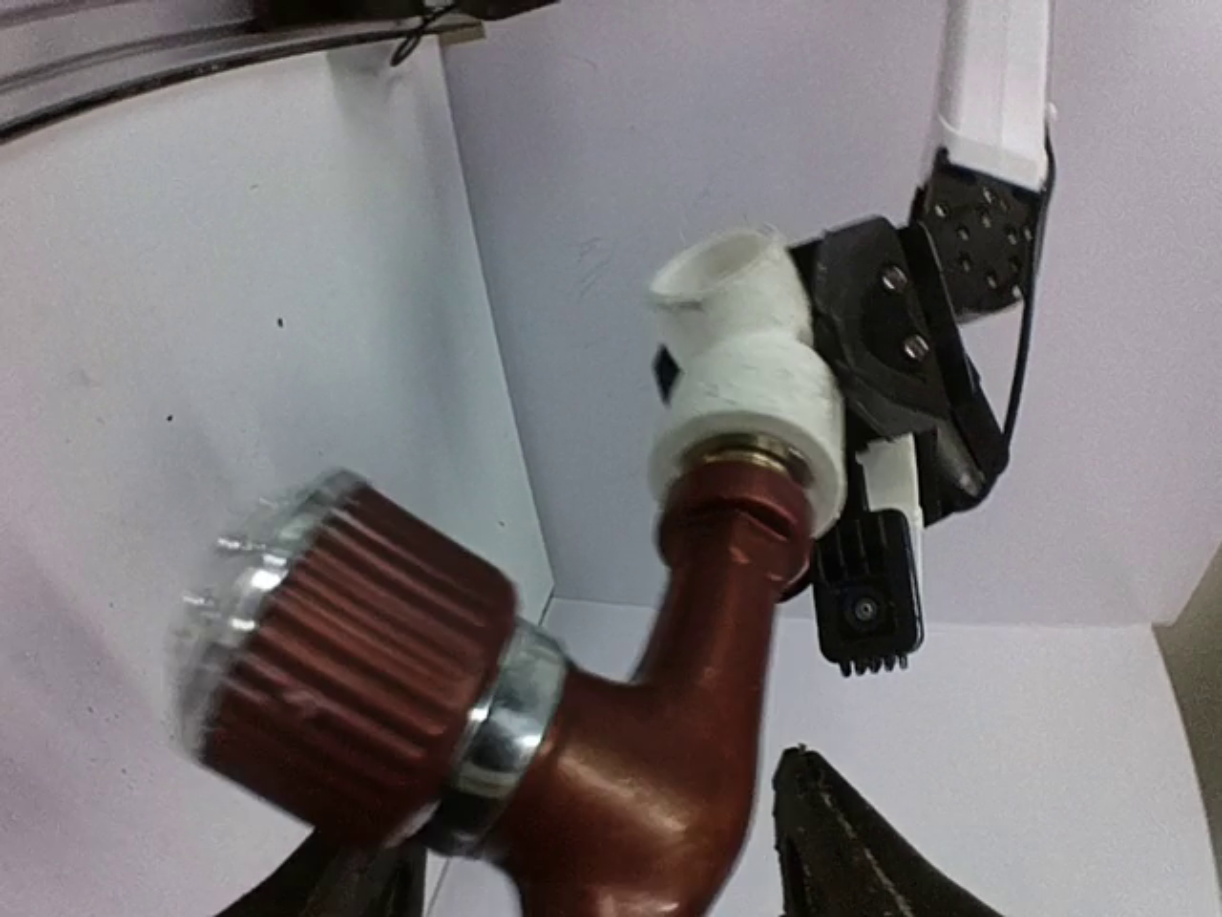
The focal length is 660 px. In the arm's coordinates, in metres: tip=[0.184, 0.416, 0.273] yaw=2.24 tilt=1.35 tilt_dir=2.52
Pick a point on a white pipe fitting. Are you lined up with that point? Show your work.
White pipe fitting: pixel (732, 306)
Spot straight below the gripper: (611, 788)
Gap right in the picture ≈ 0.068 m
Gap up in the picture ≈ 0.074 m
Picture right, in the arm's axes = (cos(yaw), sin(yaw)) = (cos(2.24), sin(2.24)) = (-0.620, 0.784)
Picture up, in the arm's axes = (-sin(yaw), cos(yaw)) = (-0.784, -0.620)
Move = gap right × picture right + gap up × picture up = 0.068 × (-0.620, 0.784) + 0.074 × (-0.784, -0.620) = (-0.100, 0.007) m
Target = tip + move = (0.184, 0.416) + (-0.100, 0.007) = (0.084, 0.423) m
Length of the move = √((-0.100)² + 0.007²) = 0.100 m
Lined up (within 0.02 m)? 0.100 ≥ 0.02, so no
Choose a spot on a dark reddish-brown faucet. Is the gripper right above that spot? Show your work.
Dark reddish-brown faucet: pixel (516, 759)
Spot straight below the gripper: (611, 788)
Gap right in the picture ≈ -0.015 m
Gap up in the picture ≈ 0.015 m
Picture right, in the arm's axes = (cos(yaw), sin(yaw)) = (cos(2.24), sin(2.24)) = (-0.620, 0.784)
Picture up, in the arm's axes = (-sin(yaw), cos(yaw)) = (-0.784, -0.620)
Move = gap right × picture right + gap up × picture up = -0.015 × (-0.620, 0.784) + 0.015 × (-0.784, -0.620) = (-0.002, -0.021) m
Target = tip + move = (0.184, 0.416) + (-0.002, -0.021) = (0.182, 0.395) m
Length of the move = √((-0.002)² + (-0.021)²) = 0.021 m
Lined up (within 0.02 m)? 0.021 ≥ 0.02, so no
